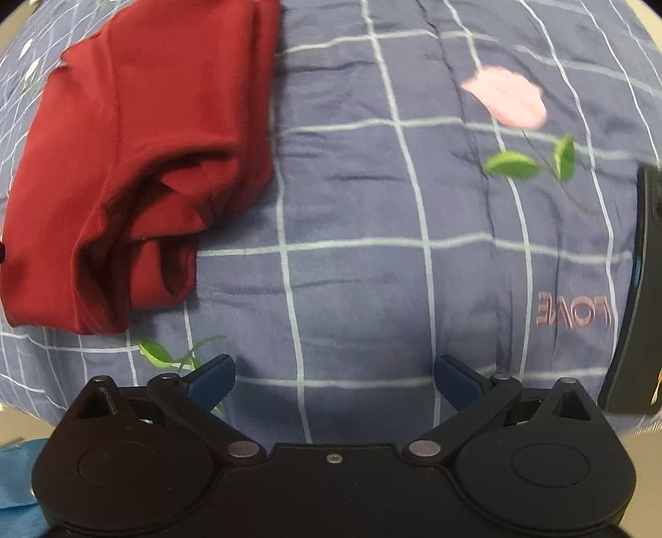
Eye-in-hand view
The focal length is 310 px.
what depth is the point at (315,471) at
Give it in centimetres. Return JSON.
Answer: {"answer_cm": 5.0}
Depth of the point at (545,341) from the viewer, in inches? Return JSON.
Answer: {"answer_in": 5.2}
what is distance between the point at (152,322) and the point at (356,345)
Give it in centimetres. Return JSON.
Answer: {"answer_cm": 12.3}
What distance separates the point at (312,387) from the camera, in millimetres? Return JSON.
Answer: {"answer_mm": 147}
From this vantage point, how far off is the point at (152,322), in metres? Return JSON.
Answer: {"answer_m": 0.165}
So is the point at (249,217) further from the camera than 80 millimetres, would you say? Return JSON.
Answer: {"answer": true}
